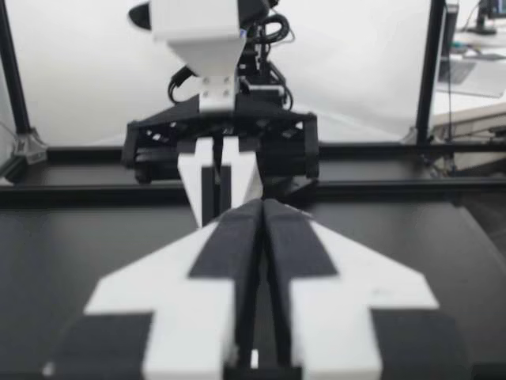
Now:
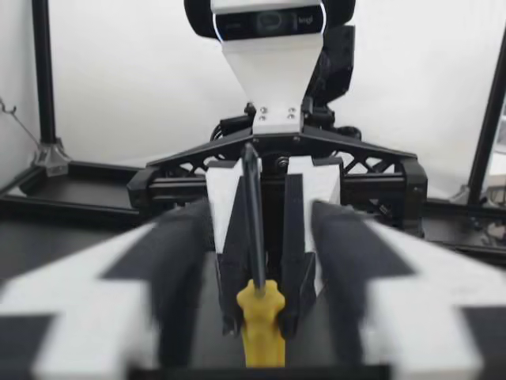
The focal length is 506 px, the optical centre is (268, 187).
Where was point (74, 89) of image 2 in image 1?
[41, 79]
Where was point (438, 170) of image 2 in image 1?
[388, 115]
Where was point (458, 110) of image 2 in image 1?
[400, 58]
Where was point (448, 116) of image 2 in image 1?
[392, 65]
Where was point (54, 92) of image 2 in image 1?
[22, 84]
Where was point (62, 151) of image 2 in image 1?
[38, 139]
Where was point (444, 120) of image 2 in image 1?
[389, 69]
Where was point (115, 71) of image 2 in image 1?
[77, 57]
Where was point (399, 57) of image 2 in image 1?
[341, 14]
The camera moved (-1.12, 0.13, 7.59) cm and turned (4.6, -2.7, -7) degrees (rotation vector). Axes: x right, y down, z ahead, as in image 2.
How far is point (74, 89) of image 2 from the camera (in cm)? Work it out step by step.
Match in image 1: (41, 79)
Lens distortion: small
Without the rotation = (41, 79) rotated by (-4.6, 2.7, 7) degrees = (84, 98)
Parallax in x = 84 - 74 = 10 px
Pixels from centre = 84 - 268 = -184 px
Depth = (focal length * move right - pixels from centre * move ahead) / parallax = (506 * (-1.12) - (-184) * 7.59) / 10 = (-566.72 - (-1396.56)) / 10 = 829.84 / 10 = 83.0 cm
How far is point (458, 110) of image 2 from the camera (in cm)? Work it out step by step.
Match in image 1: (400, 58)
Lens distortion: small
Without the rotation = (400, 58) rotated by (-4.6, 2.7, 7) degrees = (436, 117)
Parallax in x = 436 - 458 = -22 px
Pixels from centre = 436 - 268 = 168 px
Depth = (focal length * move right - pixels from centre * move ahead) / parallax = (506 * (-1.12) - 168 * 7.59) / (-22) = (-566.72 - 1275.12) / (-22) = -1841.84 / (-22) = 83.7 cm
